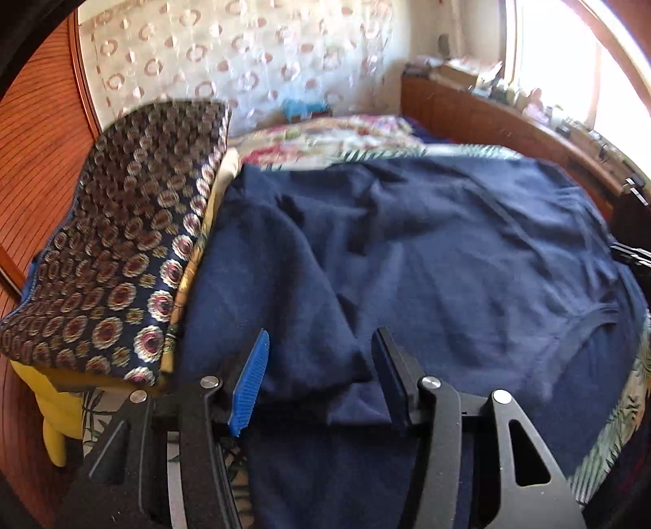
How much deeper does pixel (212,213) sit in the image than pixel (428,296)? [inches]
about 1.5 inches

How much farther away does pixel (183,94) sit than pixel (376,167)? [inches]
about 39.2 inches

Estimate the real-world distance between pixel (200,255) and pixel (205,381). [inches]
about 4.3 inches

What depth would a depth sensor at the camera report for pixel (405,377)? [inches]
about 3.1 inches

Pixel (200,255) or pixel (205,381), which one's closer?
pixel (205,381)

